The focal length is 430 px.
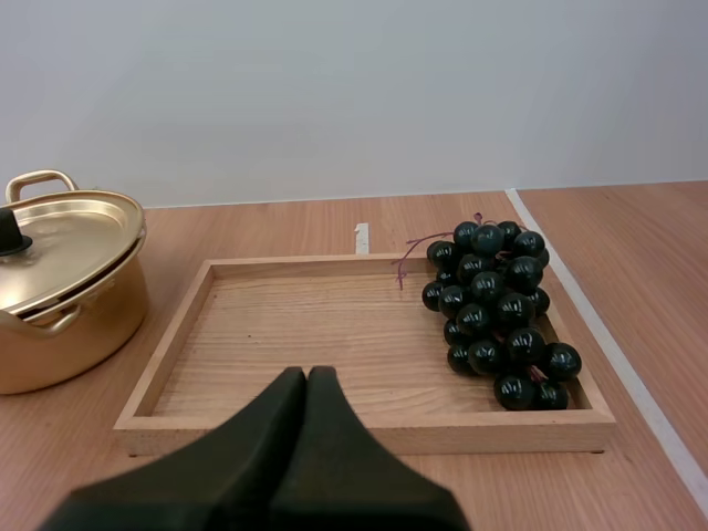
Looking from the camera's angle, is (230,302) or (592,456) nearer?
(592,456)

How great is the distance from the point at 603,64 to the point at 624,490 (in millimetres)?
372

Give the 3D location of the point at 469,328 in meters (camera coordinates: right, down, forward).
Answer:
(0.065, 0.034, 0.247)

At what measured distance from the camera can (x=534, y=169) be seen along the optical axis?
0.462m

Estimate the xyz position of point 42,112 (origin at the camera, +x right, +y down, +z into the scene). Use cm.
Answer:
(-32.0, -16.1, 43.2)

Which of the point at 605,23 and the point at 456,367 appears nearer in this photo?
the point at 456,367

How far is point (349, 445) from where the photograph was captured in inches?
2.84

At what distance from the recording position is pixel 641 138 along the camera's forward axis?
17.35 inches

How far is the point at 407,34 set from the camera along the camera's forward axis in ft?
1.267

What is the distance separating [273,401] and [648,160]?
51.2cm

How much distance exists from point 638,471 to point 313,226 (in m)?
0.326

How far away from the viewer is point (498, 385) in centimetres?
22.9

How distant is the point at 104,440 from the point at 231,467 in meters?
0.240

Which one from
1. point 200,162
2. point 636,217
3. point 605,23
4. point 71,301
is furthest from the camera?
point 200,162

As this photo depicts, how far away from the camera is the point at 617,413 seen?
9.58 inches

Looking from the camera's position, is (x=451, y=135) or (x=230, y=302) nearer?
(x=230, y=302)

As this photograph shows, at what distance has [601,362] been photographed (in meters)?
0.274

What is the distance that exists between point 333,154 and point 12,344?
319mm

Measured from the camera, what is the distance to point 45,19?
1.253ft

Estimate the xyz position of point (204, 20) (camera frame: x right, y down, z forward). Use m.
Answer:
(-0.137, -0.224, 0.381)

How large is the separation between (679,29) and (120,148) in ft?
1.818

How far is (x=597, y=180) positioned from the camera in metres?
0.468

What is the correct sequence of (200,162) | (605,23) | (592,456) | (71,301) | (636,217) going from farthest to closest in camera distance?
(200,162) → (636,217) → (605,23) → (71,301) → (592,456)
